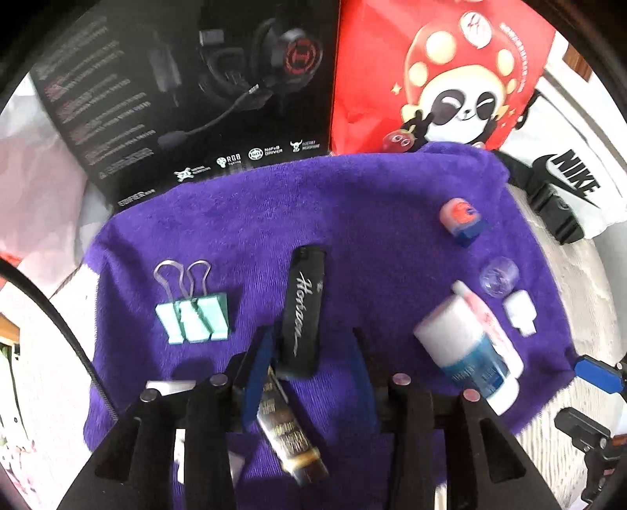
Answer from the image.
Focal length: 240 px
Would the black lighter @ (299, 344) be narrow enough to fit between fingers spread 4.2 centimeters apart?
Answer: Yes.
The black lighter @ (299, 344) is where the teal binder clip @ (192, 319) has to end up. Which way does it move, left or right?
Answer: right
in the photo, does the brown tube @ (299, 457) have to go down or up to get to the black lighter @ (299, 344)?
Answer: up
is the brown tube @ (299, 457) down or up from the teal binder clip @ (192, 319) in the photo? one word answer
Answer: down
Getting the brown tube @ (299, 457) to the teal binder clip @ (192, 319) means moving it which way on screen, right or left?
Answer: left
